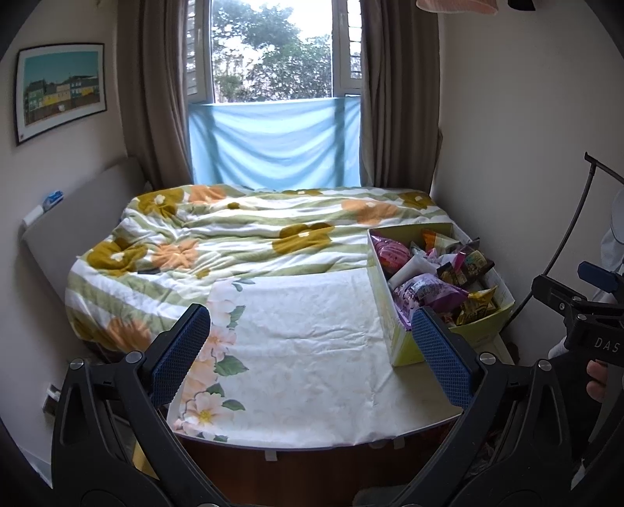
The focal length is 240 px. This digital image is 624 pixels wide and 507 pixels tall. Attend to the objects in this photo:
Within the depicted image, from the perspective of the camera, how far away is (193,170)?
63.08 inches

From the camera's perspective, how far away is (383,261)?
497mm

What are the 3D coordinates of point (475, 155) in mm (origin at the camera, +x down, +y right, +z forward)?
(-460, 891, 1041)

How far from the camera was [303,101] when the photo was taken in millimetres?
1470

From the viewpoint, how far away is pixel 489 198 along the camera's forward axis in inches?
38.62

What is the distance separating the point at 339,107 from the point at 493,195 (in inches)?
45.14

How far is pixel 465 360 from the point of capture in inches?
2.64

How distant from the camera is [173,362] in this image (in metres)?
0.074

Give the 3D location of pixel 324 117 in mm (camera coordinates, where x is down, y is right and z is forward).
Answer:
(-847, 81, 1536)

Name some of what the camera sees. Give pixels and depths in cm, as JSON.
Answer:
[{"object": "yellow-green box", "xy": [402, 345], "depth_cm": 35.1}, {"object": "white floral cloth", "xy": [304, 351], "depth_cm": 43.9}]

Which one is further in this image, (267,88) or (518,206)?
(267,88)

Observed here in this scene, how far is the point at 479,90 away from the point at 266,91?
4.412 ft

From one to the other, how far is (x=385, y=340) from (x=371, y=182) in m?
1.352

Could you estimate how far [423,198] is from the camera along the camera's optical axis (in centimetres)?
140.7

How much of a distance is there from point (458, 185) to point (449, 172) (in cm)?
13.6

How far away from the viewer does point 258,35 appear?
1.174 m

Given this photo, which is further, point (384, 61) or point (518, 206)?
point (384, 61)

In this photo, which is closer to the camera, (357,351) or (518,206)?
(357,351)
